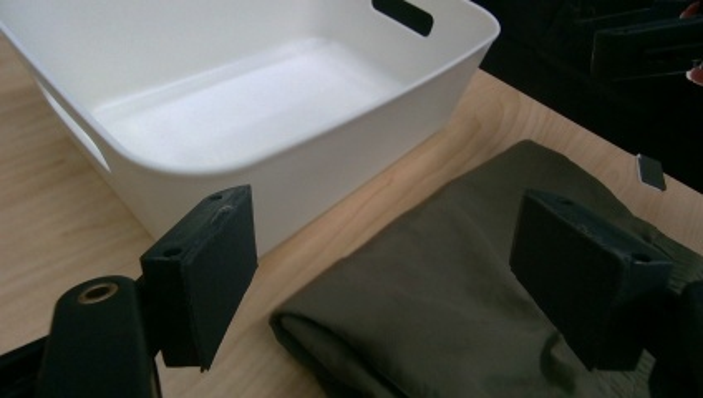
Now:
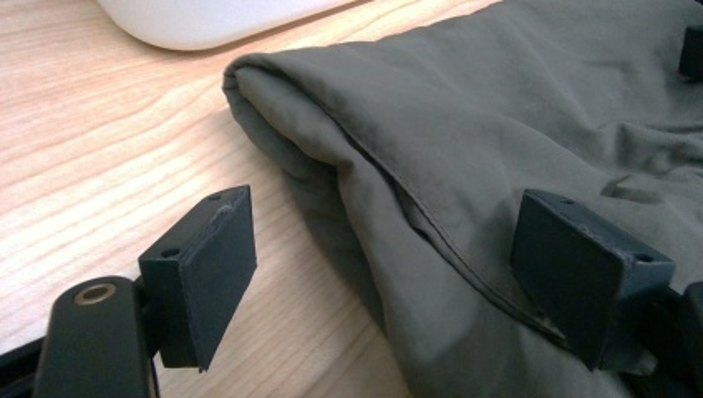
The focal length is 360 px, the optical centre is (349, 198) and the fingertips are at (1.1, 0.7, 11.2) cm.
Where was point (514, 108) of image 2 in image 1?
[473, 283]
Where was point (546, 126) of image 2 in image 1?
[496, 297]
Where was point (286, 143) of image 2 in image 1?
[319, 363]
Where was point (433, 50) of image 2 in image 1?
[406, 243]
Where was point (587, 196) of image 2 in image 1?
[530, 363]
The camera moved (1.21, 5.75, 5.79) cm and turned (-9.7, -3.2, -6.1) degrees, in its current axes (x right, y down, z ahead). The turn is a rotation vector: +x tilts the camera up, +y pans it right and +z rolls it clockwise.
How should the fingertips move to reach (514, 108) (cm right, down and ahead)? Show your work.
Match in image 1: (473, 283)
Lens distortion: small
Corrected for the turn = (473, 283) rotated by (9.7, 3.2, 6.1) degrees = (486, 235)
Shift in y = 235 - 108 = 127 px
Pixels from centre = 235 - 198 = 37 px
Depth = (focal length · move down - pixels from centre · move ahead) / shift = (360 · 5.75 - 37 · 5.79) / 127 = (2070 - 214.23) / 127 = 1855.77 / 127 = 14.6 cm
Right of the camera = (x - centre x) · depth / focal length = (514 - 349) · 14.6 / 360 = 6.7 cm
Down from the camera = (y - centre y) · depth / focal length = (108 - 198) · 14.6 / 360 = -3.6 cm
From the fingertips = (right, down, depth) - fingertips = (6.7, -3.6, 14.6) - (1.1, 0.7, 11.2) = (5.6, -4.3, 3.4) cm
Between the fingers? no
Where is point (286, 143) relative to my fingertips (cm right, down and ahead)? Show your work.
Match in image 1: (319, 363)
Lens distortion: small
Corrected for the turn = (319, 363) rotated by (9.7, 3.2, 6.1) degrees = (327, 291)
Shift in y = 291 - 143 = 148 px
Pixels from centre = 291 - 198 = 93 px
Depth = (focal length · move down - pixels from centre · move ahead) / shift = (360 · 5.75 - 93 · 5.79) / 148 = (2070 - 538.47) / 148 = 1531.53 / 148 = 10.3 cm
Right of the camera = (x - centre x) · depth / focal length = (286 - 349) · 10.3 / 360 = -1.8 cm
Down from the camera = (y - centre y) · depth / focal length = (143 - 198) · 10.3 / 360 = -1.6 cm
From the fingertips = (right, down, depth) - fingertips = (-1.8, -1.6, 10.3) - (1.1, 0.7, 11.2) = (-2.9, -2.3, -0.9) cm
Between the fingers? no
